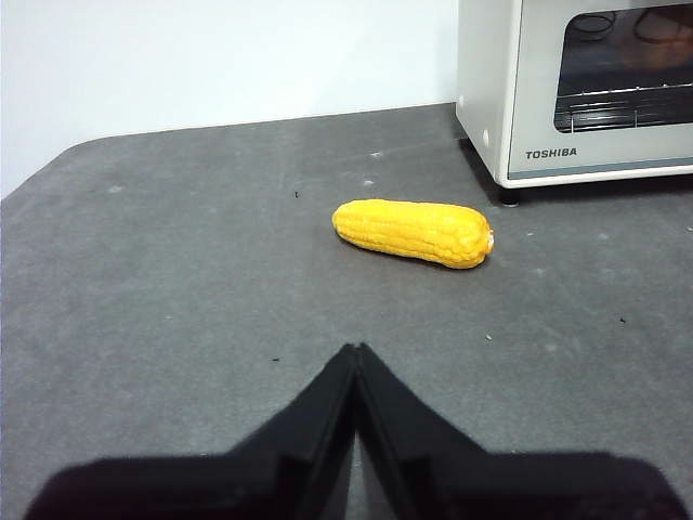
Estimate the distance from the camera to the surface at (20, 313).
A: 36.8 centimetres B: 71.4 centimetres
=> A
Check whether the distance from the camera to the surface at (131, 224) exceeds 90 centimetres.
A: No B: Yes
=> A
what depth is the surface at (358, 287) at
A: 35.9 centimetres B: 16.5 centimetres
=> A
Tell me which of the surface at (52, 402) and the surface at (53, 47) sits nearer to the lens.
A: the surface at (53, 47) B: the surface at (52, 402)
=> B
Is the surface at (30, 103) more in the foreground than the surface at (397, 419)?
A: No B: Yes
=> A
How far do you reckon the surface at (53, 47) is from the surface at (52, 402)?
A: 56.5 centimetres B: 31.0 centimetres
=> A
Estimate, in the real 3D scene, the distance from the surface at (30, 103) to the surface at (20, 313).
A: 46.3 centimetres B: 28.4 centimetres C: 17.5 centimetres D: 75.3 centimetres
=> A
